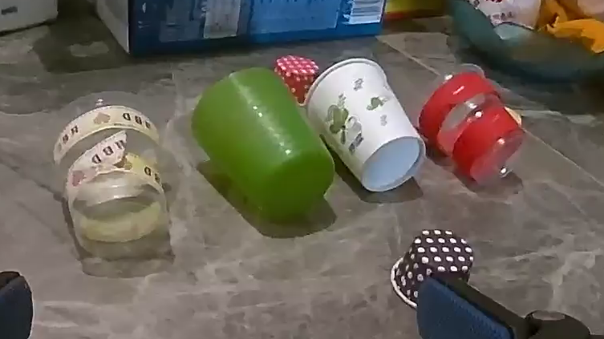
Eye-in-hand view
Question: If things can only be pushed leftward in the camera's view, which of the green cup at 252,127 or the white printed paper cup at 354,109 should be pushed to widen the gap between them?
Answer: the green cup

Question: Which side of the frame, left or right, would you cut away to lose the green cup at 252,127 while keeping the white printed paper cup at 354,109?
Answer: left

